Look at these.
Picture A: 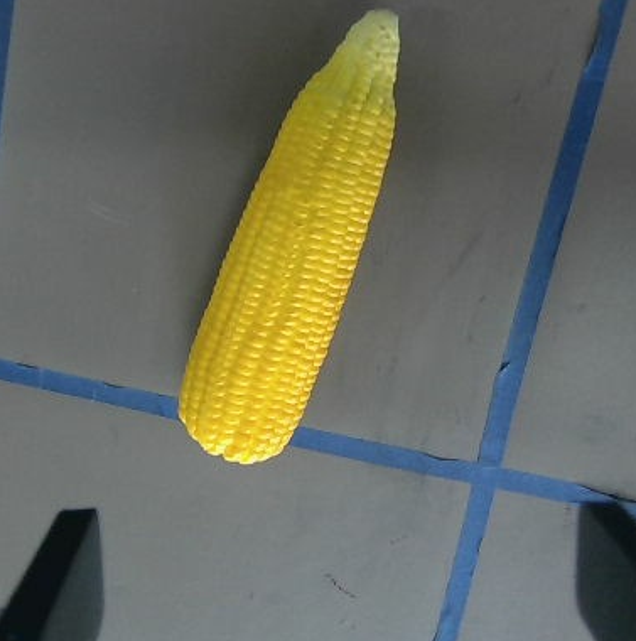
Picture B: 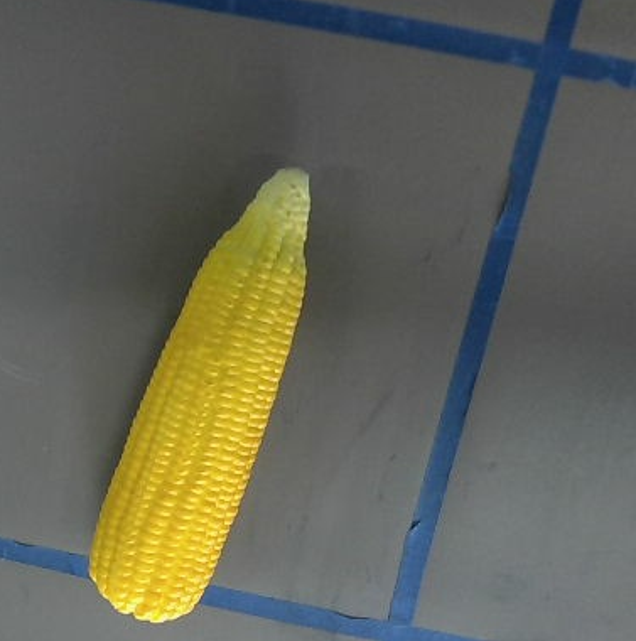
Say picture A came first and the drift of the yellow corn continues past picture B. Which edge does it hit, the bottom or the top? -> The bottom.
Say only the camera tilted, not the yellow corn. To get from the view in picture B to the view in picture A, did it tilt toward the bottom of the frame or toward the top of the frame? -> Toward the bottom of the frame.
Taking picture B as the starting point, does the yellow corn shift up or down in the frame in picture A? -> Up.
